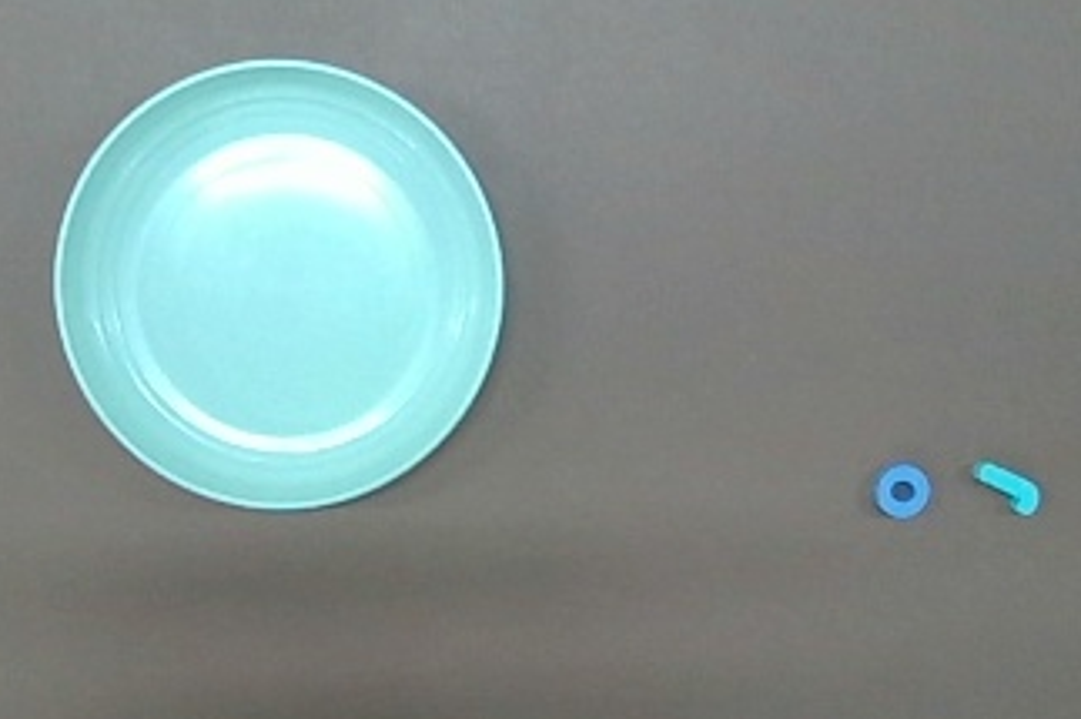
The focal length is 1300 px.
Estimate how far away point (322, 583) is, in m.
0.611
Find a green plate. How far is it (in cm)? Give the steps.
Position in the image: (282, 245)
Endpoints: (121, 126), (438, 443)
Span in pixels = √((438 − 121)² + (443 − 126)²) = 448 px
Actual span ≈ 19.7 cm
Depth = focal length × actual span / span in pixels = 1300 × 19.7 / 448 = 57.2 cm
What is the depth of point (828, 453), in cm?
60.5
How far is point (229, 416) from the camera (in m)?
0.595
